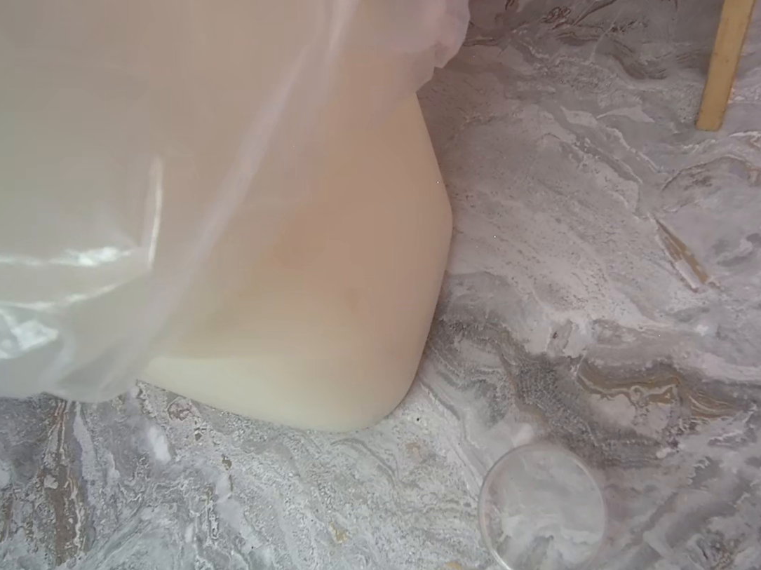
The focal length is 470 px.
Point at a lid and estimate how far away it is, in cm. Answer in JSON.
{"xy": [541, 511], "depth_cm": 25.1}
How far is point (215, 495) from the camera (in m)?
0.310
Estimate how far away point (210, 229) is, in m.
0.092
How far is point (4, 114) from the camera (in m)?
0.064
